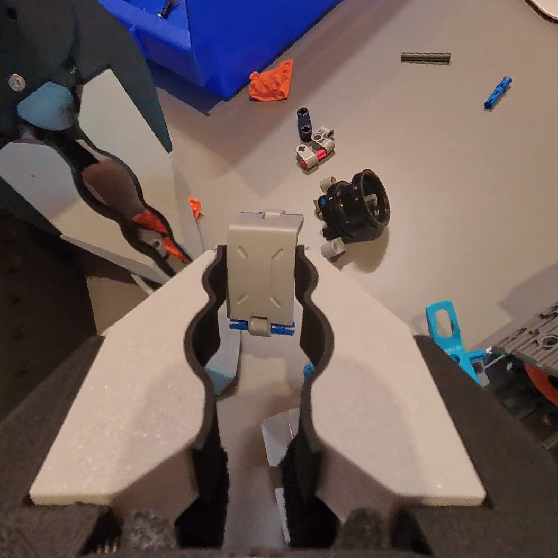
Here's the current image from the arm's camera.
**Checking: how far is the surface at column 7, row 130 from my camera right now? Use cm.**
17 cm

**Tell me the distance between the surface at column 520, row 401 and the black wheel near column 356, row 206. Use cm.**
11 cm

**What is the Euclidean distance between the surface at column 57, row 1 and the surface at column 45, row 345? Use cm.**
15 cm

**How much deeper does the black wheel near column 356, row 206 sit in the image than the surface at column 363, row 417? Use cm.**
14 cm

